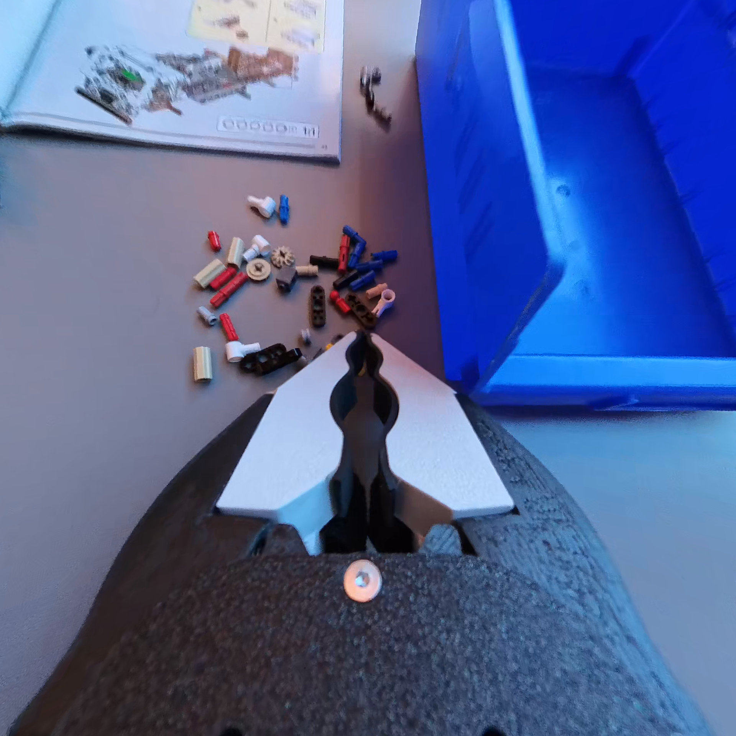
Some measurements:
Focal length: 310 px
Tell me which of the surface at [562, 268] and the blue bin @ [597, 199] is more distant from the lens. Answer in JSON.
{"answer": "blue bin @ [597, 199]"}
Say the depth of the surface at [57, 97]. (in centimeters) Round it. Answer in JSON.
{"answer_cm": 18}
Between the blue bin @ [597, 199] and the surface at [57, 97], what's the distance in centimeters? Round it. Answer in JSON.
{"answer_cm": 35}
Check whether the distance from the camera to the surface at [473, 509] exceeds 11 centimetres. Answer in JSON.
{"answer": false}
